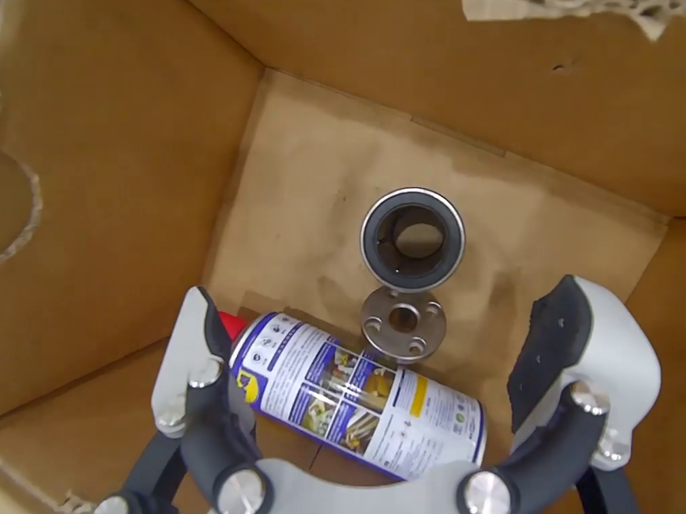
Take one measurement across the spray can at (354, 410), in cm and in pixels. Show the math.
Physical size: about 5.7 cm
Edges: (336, 449), (378, 359)
Size in pixels = sqrt((378 - 336)^2 + (449 - 359)^2) = 99 px
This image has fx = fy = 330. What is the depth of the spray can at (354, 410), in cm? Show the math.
Depth = focal length * physical size / size in pixels = 330 * 5.7 / 99 = 19.0 cm
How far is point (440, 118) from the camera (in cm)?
19.4
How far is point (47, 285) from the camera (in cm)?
14.5
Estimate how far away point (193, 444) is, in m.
0.070
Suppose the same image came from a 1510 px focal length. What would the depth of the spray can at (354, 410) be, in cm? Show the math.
Depth = focal length * physical size / size in pixels = 1510 * 5.7 / 99 = 86.9 cm
